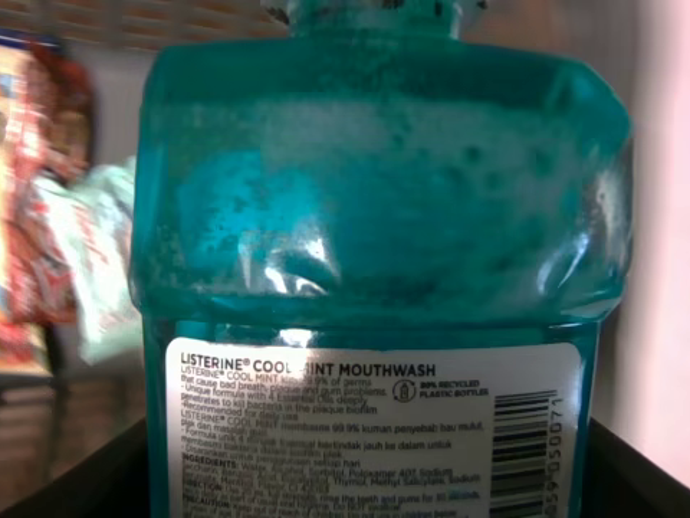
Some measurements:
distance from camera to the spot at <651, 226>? 48.3 cm.
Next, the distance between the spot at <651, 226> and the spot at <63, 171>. 53.9 cm.
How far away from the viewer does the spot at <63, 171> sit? 31.1 cm.
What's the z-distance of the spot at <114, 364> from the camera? 34.5 cm.
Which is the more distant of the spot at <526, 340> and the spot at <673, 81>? The spot at <673, 81>.
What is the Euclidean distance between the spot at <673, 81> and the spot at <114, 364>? 56.5 cm.
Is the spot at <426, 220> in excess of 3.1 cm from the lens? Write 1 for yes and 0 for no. 1
